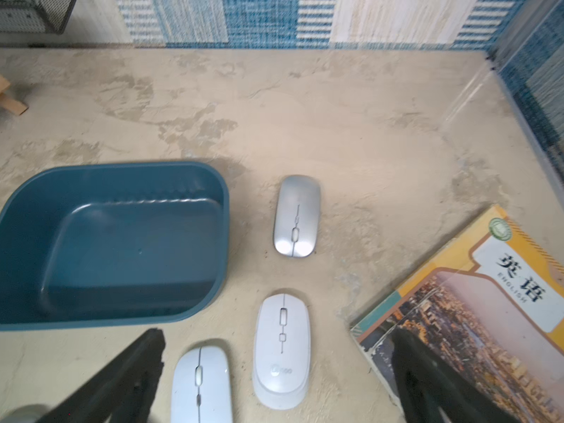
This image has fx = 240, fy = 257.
The grey mouse at pixel column 297, row 213, length end to end? Round it. Tell me briefly. Approximately 11 cm.
Any idea how wide the grey mouse at pixel column 297, row 213 is? Round it. Tell me briefly. 6 cm wide.
Is the white mouse at pixel column 281, row 372 farther from the camera than the grey mouse at pixel column 297, row 213, or is it the other way around? Tell me briefly. The grey mouse.
